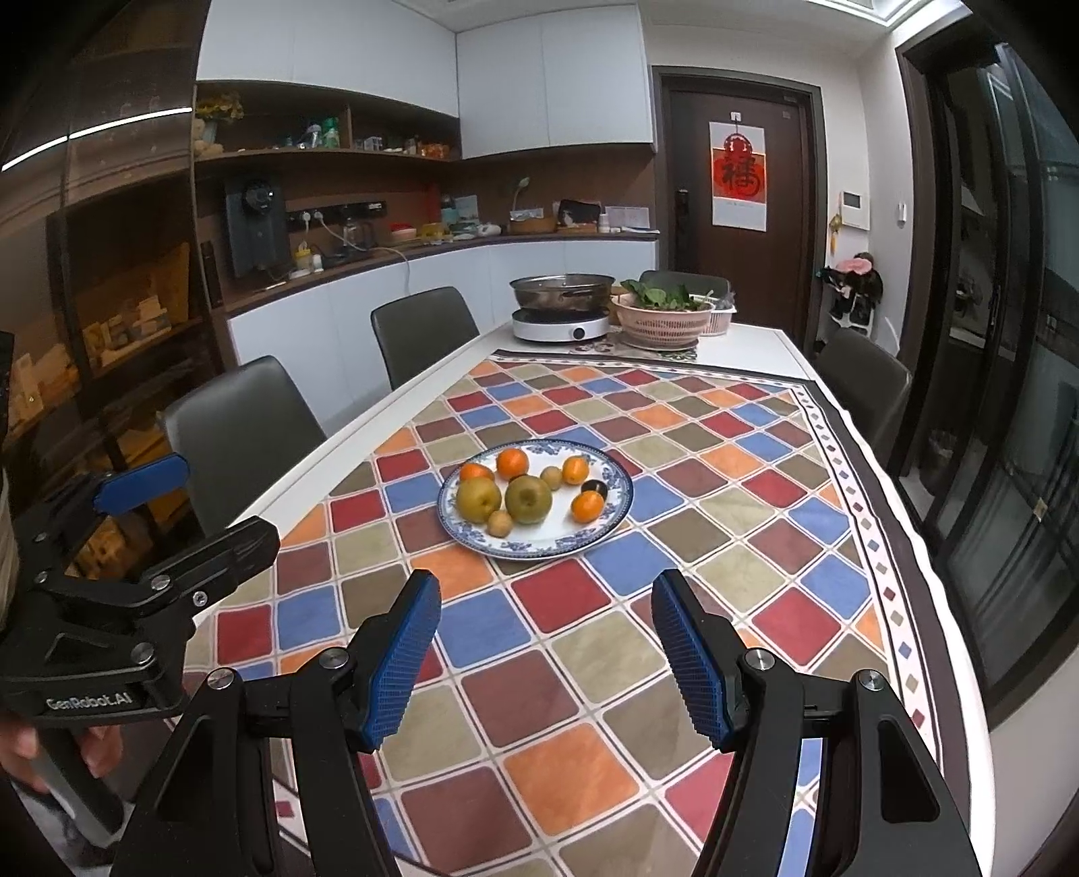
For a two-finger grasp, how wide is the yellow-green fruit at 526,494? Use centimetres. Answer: Somewhere near 4.7 cm.
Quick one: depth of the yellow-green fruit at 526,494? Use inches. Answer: That's 16.3 in.
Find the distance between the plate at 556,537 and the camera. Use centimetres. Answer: 41.0 cm or so.
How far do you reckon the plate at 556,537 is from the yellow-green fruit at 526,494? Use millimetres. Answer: Close to 52 mm.
